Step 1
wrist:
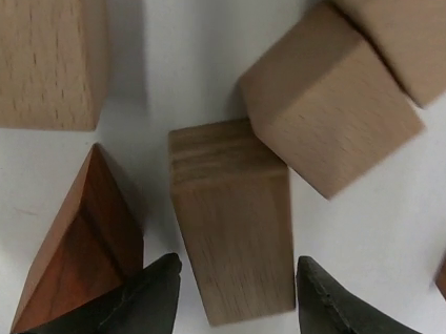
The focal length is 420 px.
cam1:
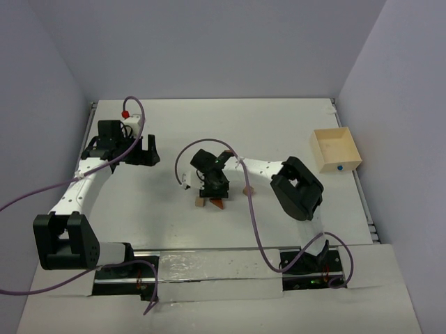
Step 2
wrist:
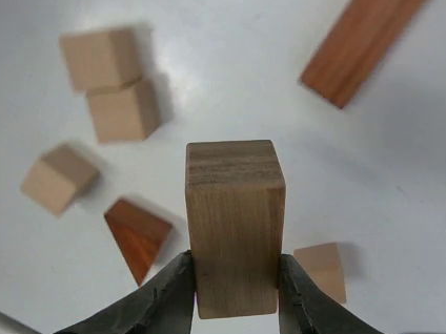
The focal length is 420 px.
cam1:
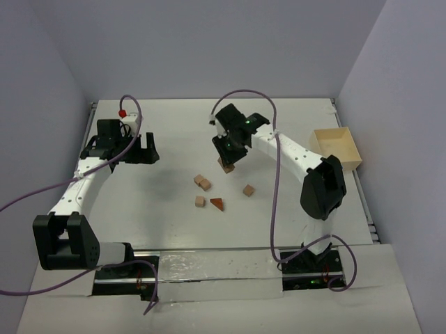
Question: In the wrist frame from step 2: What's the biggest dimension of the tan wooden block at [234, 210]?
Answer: ~2.5 inches

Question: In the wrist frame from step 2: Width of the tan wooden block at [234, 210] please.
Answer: ~1.2 inches

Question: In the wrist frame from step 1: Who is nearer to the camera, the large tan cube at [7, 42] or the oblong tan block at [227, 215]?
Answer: The large tan cube

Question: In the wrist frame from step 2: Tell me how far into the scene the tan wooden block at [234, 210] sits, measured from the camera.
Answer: ~5.0 inches

